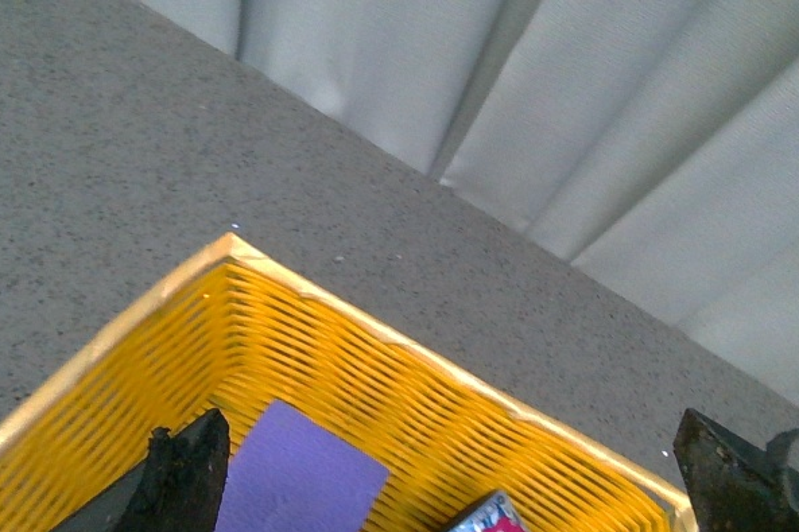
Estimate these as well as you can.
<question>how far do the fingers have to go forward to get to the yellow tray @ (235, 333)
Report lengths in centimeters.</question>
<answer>16.8 cm</answer>
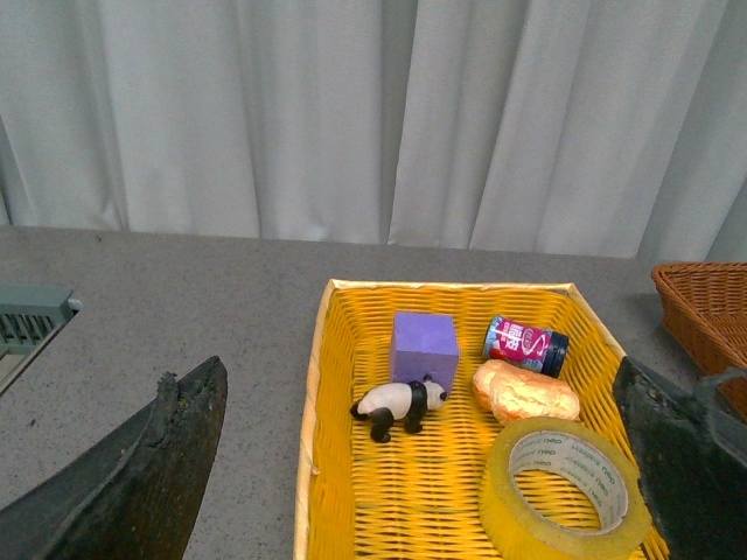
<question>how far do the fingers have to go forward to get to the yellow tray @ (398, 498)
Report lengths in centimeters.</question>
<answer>15.7 cm</answer>
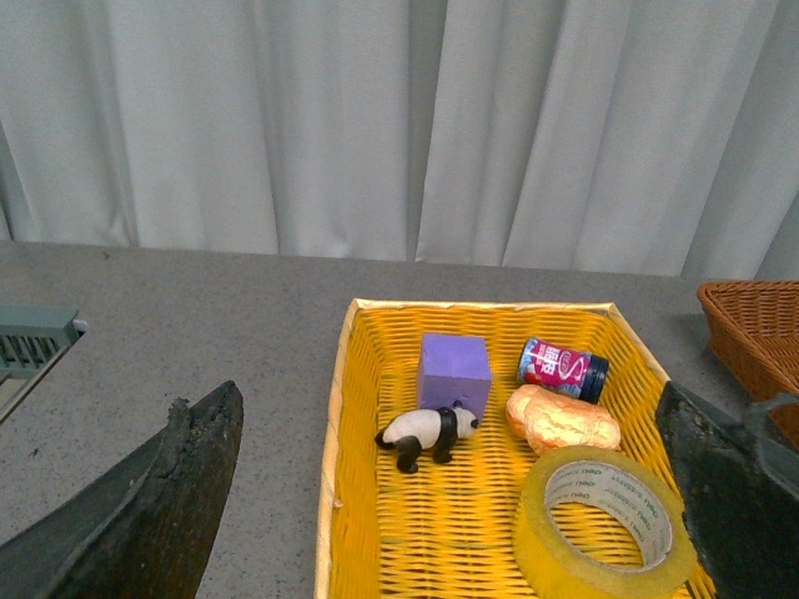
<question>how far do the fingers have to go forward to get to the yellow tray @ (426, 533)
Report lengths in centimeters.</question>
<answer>15.7 cm</answer>
